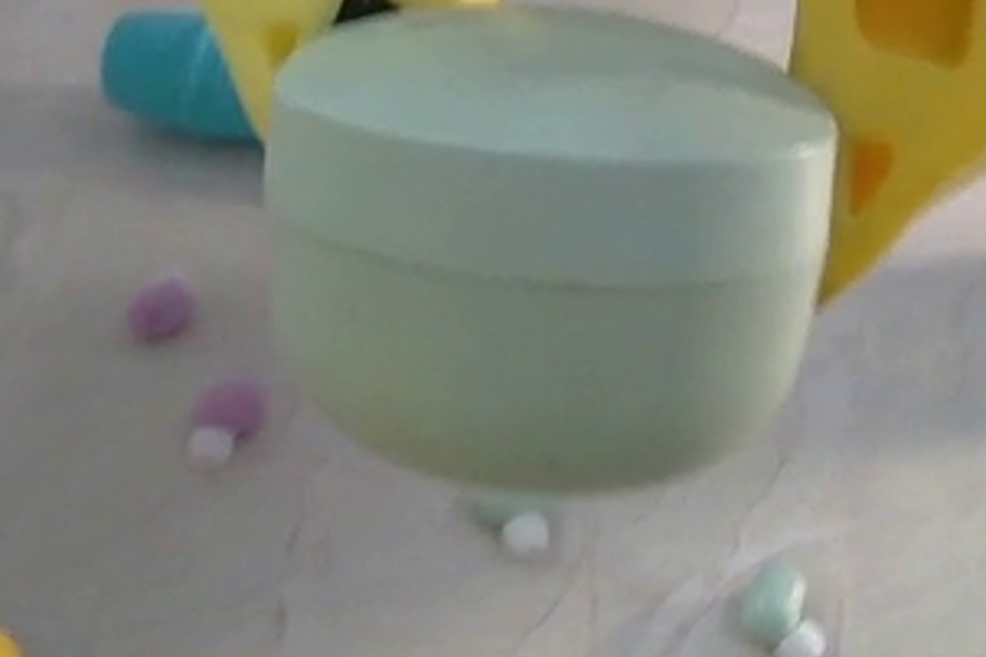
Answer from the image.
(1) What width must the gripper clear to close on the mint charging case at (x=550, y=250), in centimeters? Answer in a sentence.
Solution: The mint charging case at (x=550, y=250) is approximately 3.5 centimeters in width.
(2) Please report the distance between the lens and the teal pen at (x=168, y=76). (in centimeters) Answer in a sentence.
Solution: In this image, the depth of the teal pen at (x=168, y=76) is roughly 45.8 centimeters.
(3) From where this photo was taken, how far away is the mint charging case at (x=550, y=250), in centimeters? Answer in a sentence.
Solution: From the lens, the mint charging case at (x=550, y=250) is about 7.3 centimeters away.
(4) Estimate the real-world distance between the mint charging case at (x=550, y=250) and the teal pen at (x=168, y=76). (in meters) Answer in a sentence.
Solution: The distance from the mint charging case at (x=550, y=250) to the teal pen at (x=168, y=76) is 0.412 meters.
